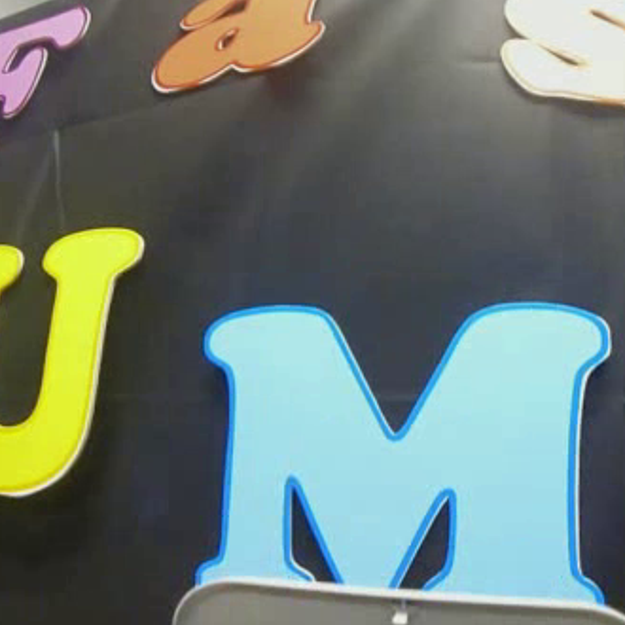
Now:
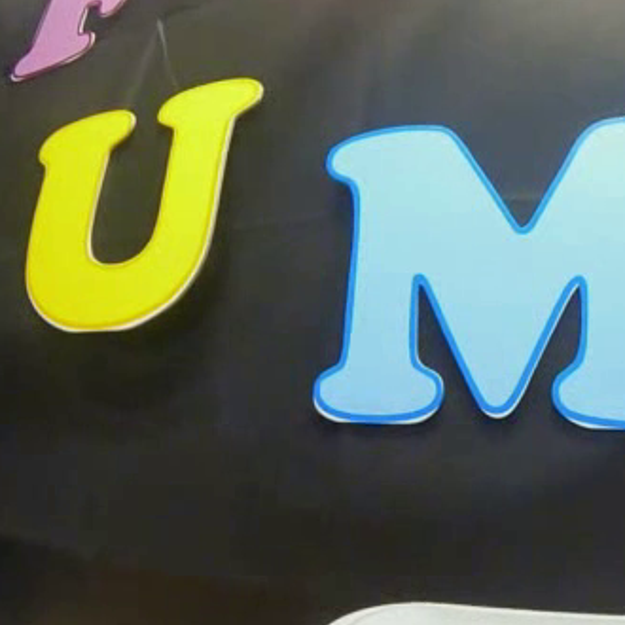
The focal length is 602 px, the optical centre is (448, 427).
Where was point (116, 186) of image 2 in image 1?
[4, 337]
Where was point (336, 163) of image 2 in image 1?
[213, 344]
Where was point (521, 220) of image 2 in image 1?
[394, 425]
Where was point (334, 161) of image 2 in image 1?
[212, 341]
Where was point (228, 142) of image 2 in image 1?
[108, 306]
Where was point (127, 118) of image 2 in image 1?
[16, 257]
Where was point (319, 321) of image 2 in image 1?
[199, 508]
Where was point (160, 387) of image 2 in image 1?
[58, 546]
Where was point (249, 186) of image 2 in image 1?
[130, 355]
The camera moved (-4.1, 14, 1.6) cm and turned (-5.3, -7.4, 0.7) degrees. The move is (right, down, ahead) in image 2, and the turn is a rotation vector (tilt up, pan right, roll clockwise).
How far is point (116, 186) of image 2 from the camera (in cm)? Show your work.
Same point in image 1: (4, 337)
Lens distortion: too large to triangulate
Estimated depth ≈ 53.7 cm
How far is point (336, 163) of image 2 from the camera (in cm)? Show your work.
Same point in image 1: (213, 344)
Lens distortion: too large to triangulate
Estimated depth ≈ 49.0 cm
